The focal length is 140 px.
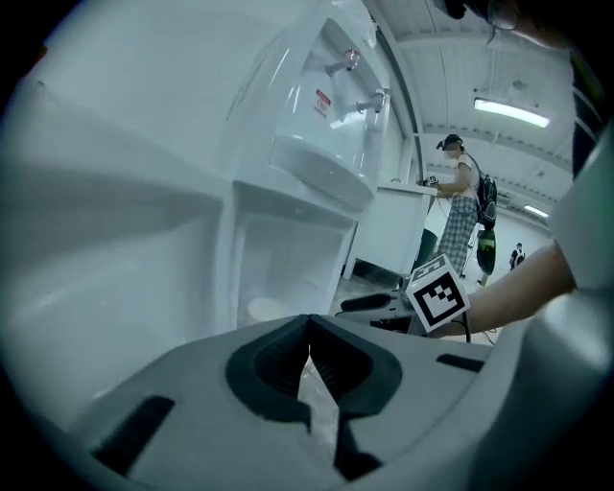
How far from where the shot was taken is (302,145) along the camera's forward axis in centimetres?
12.7

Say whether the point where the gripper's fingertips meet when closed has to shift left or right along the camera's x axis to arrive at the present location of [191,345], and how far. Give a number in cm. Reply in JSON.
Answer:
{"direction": "left", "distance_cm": 6.8}

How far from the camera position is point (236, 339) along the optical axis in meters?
0.067

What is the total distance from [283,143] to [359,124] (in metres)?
0.239

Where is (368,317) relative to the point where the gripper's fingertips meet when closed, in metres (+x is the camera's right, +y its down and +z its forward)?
(0.085, 0.058, 0.084)

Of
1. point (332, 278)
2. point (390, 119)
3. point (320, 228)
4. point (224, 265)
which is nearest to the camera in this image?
point (224, 265)

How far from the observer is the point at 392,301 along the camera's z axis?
20.2 cm

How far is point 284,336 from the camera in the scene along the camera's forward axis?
7.6cm

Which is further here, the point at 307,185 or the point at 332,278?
the point at 332,278

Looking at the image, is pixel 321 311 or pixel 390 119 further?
pixel 390 119

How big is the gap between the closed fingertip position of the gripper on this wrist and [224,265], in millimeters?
100

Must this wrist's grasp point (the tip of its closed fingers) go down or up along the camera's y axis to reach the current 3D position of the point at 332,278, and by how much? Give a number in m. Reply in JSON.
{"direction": "down", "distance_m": 0.032}

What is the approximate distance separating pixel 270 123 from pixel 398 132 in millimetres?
3077

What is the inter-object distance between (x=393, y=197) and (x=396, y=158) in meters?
1.833

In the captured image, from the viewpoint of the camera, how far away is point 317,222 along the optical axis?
0.843 feet

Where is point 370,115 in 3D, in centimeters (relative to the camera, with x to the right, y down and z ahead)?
(14.5, -29.3, 24.9)

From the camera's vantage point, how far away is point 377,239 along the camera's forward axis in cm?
99.5

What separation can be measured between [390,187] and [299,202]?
1.022m

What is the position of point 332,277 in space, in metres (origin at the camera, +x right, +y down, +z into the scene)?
(0.062, 0.083, 0.347)

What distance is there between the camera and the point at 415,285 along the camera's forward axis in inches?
5.94

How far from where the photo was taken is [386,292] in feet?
0.781

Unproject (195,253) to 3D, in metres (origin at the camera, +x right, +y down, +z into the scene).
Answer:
(-0.093, 0.008, 0.103)

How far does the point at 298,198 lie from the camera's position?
15.7cm

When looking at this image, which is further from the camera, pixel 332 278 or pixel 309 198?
pixel 332 278

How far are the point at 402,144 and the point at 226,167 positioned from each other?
3.535 m

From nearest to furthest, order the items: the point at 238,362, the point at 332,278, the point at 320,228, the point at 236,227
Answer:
the point at 238,362
the point at 236,227
the point at 320,228
the point at 332,278
